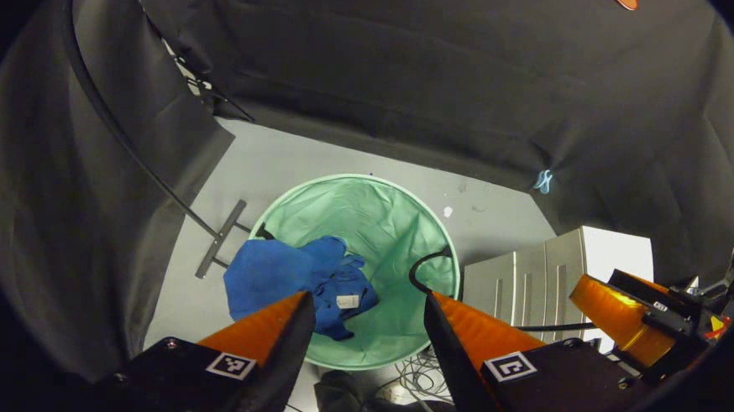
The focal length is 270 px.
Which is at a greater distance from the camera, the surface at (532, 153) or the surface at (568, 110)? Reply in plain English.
As for the surface at (532, 153) and the surface at (568, 110), the farther away is the surface at (532, 153).
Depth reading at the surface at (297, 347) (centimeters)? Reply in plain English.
The camera sees the surface at (297, 347) at a depth of 11.8 cm.
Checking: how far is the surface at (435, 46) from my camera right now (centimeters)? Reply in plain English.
The surface at (435, 46) has a depth from the camera of 52.5 cm.
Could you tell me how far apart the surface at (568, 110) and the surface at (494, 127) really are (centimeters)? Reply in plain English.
The surface at (494, 127) lies at a distance from the surface at (568, 110) of about 25.3 cm.
